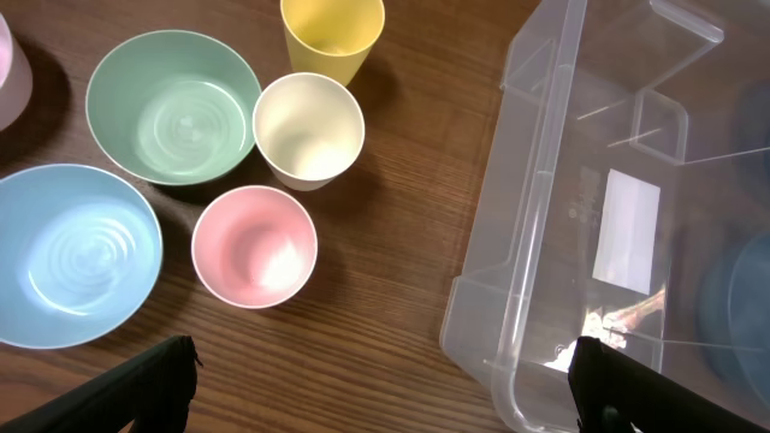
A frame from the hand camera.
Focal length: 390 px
Along the line the hand is pointing, how far ahead of the fingertips does the green bowl near column 175, row 90 lie in m? Format: JSON
Answer:
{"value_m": 0.268}
By how much, and which way, is the yellow cup near column 332, row 28 off to the side of the gripper in m? Format: JSON Count left as positive.
Answer:
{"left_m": 0.048}
Would the gripper still be short of the pink cup near column 255, row 241 after advancing 0.3 meters in the direction it points? Format: JSON
Answer:
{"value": false}
